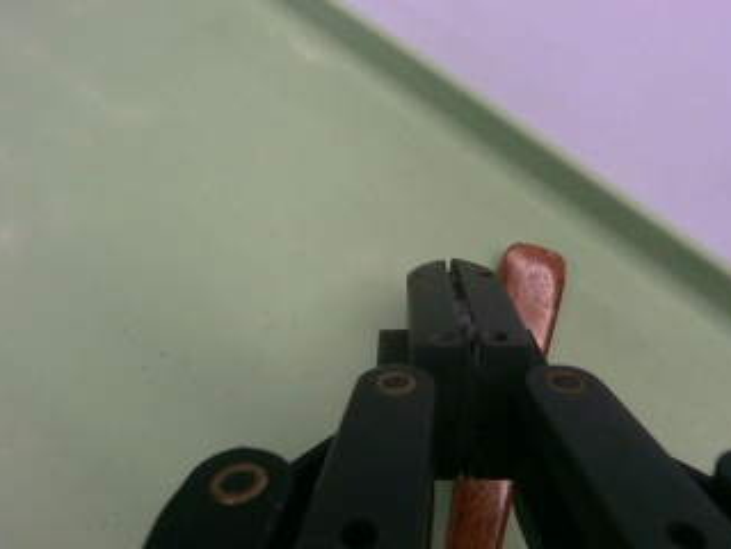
distance from the brown wooden spoon at (531,284) to the spot at pixel (540,401): 5 centimetres.
distance from the spot at pixel (259,90) to the spot at pixel (508,303): 11 centimetres.
the spot at pixel (352,181) → the spot at pixel (700,35) length: 12 centimetres.
viewer distance to the brown wooden spoon at (531,284): 11 centimetres.
farther item, the spot at pixel (508,303) vs the spot at pixel (503,232): The spot at pixel (503,232).
the spot at pixel (540,401) z-depth: 6 centimetres.
the spot at pixel (352,181) camera range: 14 centimetres.
